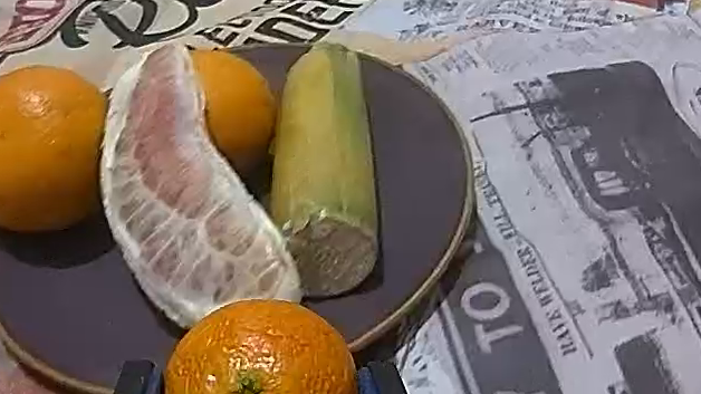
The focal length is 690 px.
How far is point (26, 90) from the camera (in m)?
0.250
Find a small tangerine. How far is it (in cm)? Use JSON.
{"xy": [260, 393], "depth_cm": 10.6}
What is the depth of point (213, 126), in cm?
25.3
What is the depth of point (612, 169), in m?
0.243
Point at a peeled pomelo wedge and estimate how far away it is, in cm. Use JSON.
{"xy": [185, 203], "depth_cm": 22.2}
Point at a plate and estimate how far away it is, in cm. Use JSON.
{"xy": [420, 136], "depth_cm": 25.8}
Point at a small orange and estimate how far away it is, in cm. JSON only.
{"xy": [236, 103], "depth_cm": 25.8}
